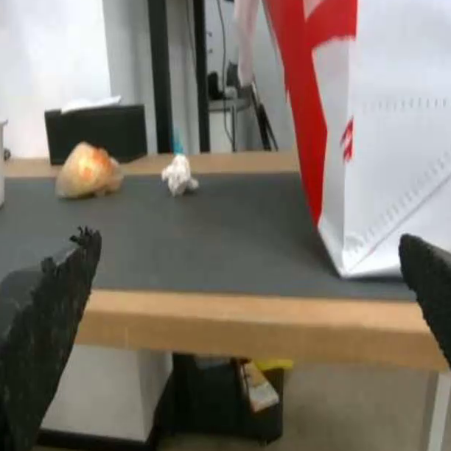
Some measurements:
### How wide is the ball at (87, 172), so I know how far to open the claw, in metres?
0.092 m

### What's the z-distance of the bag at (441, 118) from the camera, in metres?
0.237 m

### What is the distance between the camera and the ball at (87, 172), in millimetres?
527 mm

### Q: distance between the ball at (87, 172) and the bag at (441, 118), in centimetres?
45.0 cm

